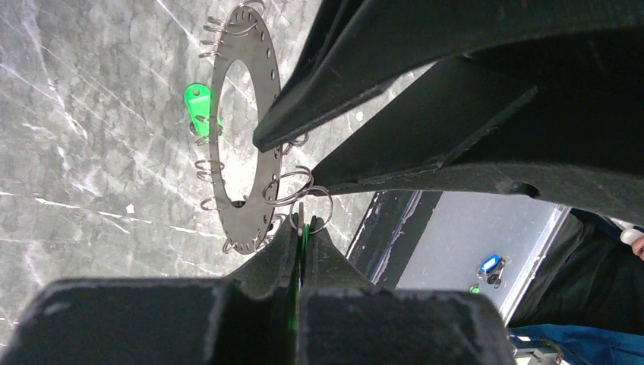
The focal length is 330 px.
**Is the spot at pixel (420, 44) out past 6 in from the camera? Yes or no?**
no

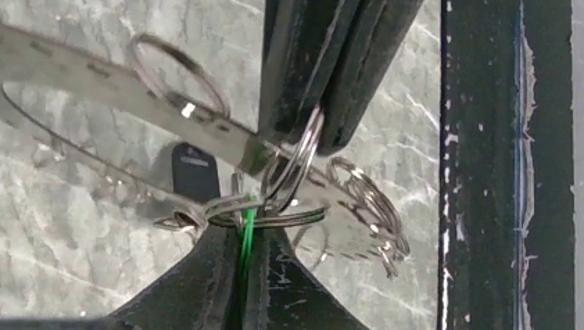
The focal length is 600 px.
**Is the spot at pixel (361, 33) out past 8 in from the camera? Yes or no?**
no

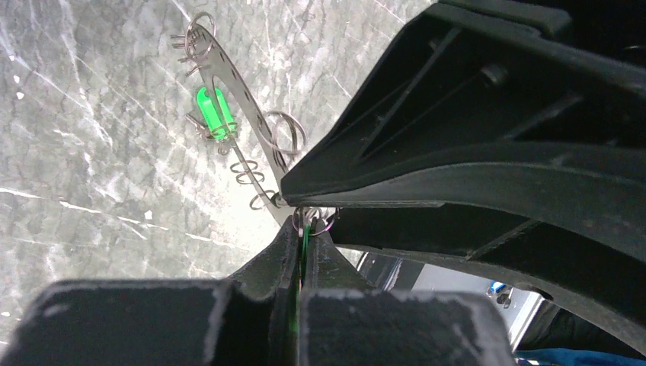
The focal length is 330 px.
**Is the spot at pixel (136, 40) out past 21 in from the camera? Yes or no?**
no

